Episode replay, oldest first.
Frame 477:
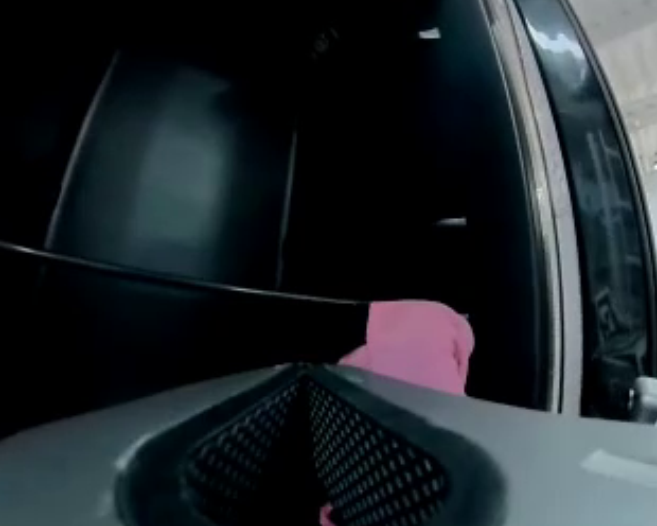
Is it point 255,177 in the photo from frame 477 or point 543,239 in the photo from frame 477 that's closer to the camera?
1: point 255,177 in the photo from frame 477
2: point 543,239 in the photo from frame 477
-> 2
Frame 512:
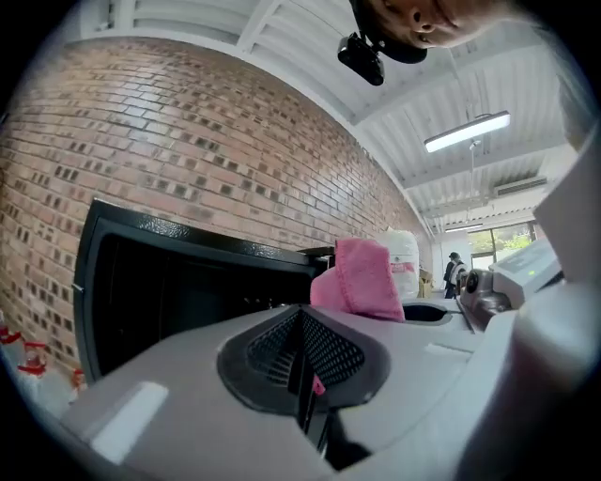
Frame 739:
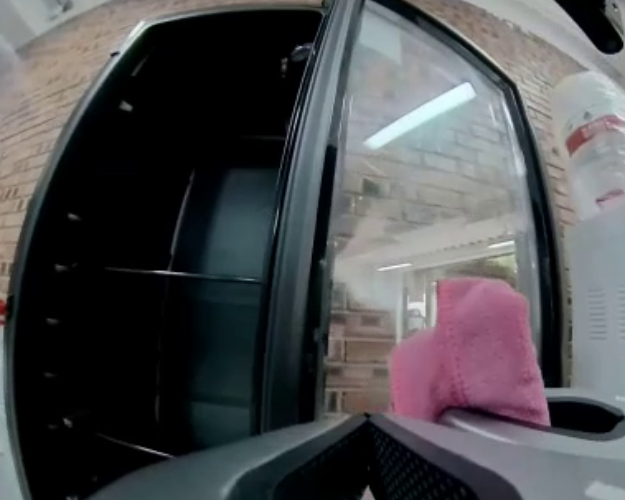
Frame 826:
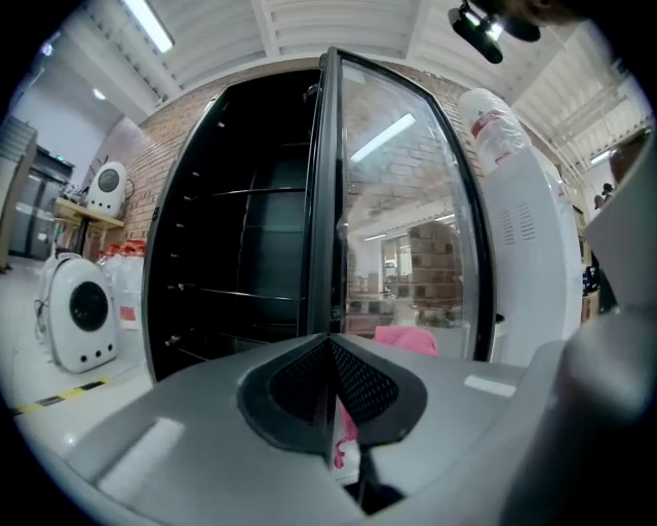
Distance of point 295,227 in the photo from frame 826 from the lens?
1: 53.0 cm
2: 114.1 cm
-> 1
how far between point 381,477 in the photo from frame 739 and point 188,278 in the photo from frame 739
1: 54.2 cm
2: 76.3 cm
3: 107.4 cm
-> 1
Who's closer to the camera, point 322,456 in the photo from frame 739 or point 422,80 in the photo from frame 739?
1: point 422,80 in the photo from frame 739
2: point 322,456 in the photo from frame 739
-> 2
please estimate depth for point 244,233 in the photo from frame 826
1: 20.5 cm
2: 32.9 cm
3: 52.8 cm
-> 3
